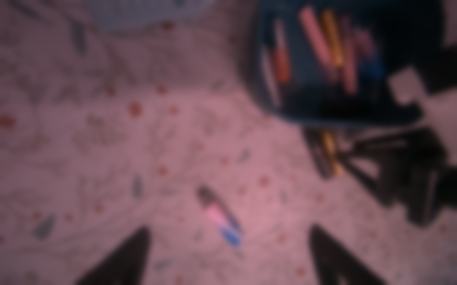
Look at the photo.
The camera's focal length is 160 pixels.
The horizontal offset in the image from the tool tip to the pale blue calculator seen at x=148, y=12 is nine centimetres to the left.
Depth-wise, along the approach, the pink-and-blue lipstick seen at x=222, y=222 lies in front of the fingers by eight centimetres.
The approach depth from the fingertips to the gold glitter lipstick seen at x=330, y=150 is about fourteen centimetres.
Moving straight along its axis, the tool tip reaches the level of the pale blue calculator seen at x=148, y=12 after fifteen centimetres.
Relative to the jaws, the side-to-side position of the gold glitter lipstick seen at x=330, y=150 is fifteen centimetres to the right.
